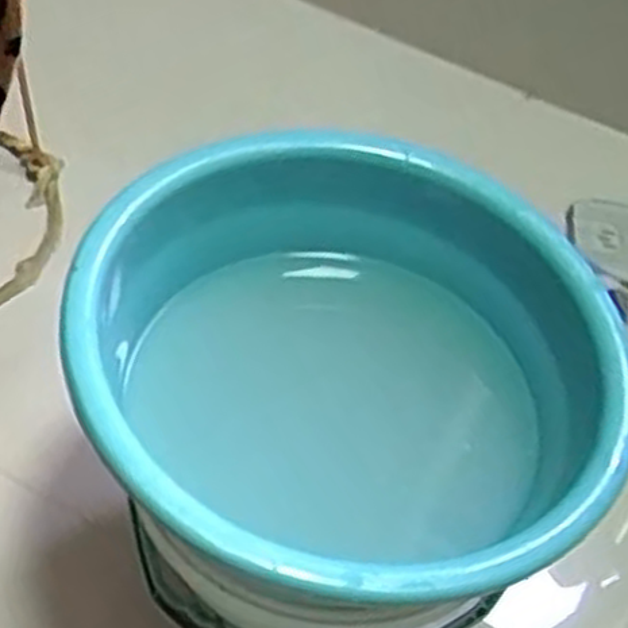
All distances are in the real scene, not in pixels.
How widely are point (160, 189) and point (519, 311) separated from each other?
255 millimetres

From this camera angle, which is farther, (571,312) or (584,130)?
(584,130)

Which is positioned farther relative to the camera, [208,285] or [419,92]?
[419,92]

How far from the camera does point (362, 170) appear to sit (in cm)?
71.4

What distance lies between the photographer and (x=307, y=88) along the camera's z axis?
1.478m

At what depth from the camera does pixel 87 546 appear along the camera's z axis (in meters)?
0.829

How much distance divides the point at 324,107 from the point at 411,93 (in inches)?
4.90

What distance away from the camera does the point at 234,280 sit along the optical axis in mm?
756

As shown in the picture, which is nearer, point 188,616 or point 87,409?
point 87,409

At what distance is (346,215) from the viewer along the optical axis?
2.397 ft

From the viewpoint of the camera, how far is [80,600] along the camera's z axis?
0.802m

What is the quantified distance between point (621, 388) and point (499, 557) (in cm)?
13.8

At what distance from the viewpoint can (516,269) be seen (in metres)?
0.687

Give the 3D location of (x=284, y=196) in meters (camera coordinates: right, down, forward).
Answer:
(-0.022, -0.083, 0.719)

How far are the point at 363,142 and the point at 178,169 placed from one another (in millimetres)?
129

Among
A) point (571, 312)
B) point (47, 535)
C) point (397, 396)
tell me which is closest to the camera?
point (571, 312)

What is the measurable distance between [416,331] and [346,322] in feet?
0.178

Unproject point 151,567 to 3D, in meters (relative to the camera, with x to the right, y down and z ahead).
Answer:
(-0.121, 0.190, 0.722)

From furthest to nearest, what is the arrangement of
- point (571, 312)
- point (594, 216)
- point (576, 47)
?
point (594, 216)
point (576, 47)
point (571, 312)

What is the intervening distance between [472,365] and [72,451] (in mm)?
368

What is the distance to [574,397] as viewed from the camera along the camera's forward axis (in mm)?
644

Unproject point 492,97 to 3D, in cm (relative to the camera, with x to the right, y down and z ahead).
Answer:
(23.7, -28.7, 138.5)

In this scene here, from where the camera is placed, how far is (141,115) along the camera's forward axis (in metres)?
1.685
